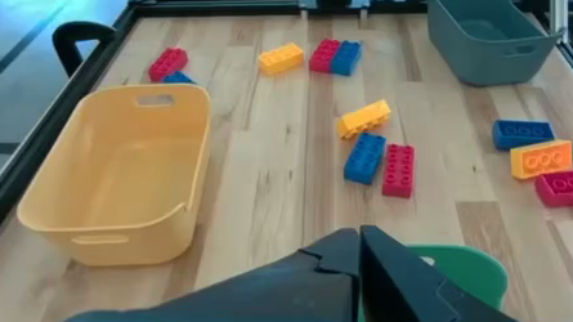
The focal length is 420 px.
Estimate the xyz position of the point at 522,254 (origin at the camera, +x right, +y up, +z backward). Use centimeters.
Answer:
(22.8, -9.0, -38.3)

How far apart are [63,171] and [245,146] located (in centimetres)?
19.6

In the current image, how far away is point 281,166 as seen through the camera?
49.0 cm

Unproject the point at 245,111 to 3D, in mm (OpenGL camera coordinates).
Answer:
(-54, 66, -570)

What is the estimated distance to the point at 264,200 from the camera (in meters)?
0.456

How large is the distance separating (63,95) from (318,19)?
42.1 cm

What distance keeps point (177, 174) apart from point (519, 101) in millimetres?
457

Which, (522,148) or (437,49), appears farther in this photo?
(437,49)

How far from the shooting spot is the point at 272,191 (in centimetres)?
46.4

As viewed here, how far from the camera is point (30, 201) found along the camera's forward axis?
1.220 feet

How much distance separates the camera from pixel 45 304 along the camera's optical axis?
0.389m

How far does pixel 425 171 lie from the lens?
1.539 feet

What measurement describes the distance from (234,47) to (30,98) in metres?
1.772

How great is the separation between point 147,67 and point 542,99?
1.902 feet

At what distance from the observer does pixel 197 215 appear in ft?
1.461

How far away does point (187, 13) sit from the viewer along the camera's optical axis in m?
0.777

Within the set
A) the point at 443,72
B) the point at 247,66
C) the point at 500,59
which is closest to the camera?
the point at 500,59

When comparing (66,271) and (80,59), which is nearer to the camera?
(66,271)

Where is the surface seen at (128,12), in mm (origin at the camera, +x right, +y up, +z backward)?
(-278, 262, -762)

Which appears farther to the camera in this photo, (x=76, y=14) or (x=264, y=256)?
(x=76, y=14)

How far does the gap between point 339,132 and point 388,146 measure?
72 mm

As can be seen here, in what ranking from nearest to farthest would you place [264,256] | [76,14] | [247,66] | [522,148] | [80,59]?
[264,256], [522,148], [247,66], [80,59], [76,14]

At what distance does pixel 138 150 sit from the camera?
1.710 ft
